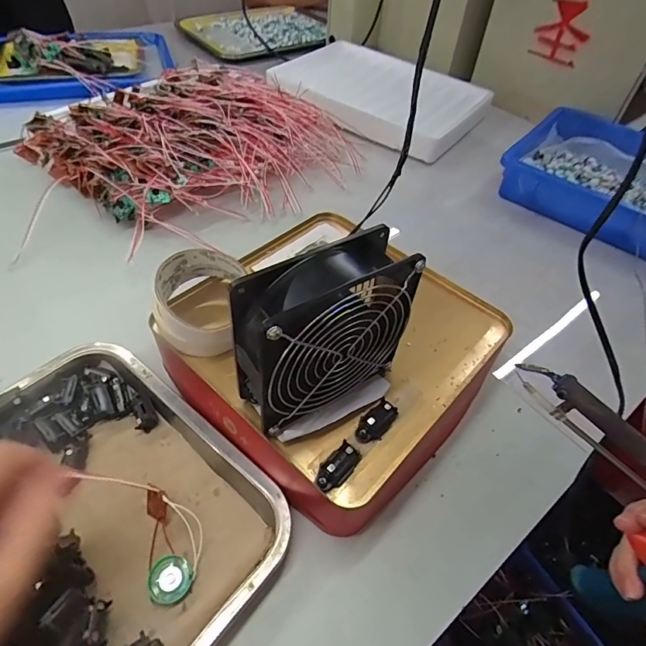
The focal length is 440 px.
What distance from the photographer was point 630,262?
59.2 centimetres

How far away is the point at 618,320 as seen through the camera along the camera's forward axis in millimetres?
682

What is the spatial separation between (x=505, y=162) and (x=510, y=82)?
300 mm

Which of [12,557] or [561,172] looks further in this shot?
[561,172]

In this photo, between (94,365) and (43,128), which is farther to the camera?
(43,128)

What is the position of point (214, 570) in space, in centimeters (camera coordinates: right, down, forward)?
(-7.7, 17.4, 30.8)

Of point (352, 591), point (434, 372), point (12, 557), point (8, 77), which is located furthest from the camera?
point (8, 77)

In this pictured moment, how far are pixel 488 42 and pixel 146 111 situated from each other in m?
0.612

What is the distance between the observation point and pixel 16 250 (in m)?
0.493

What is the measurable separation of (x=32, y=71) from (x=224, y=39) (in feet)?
1.265

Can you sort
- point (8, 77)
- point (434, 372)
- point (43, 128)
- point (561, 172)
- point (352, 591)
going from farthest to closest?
point (8, 77)
point (561, 172)
point (43, 128)
point (434, 372)
point (352, 591)

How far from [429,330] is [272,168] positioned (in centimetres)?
33.9

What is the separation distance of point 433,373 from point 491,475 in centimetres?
10.4

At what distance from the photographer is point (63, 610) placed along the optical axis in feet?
0.885

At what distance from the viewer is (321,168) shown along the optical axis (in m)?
0.629

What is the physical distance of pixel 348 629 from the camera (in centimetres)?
30.0

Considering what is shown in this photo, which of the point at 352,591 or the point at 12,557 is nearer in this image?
the point at 12,557

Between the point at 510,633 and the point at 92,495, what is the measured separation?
76.2 centimetres

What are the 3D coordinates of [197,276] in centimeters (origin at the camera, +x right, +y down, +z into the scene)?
(-11.4, -4.2, 40.0)

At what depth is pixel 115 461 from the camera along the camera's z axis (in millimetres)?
348

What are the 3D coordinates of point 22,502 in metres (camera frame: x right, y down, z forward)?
(-0.145, 0.087, 0.212)

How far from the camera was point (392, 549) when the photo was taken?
32.9 cm

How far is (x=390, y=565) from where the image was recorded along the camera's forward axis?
32.3 cm
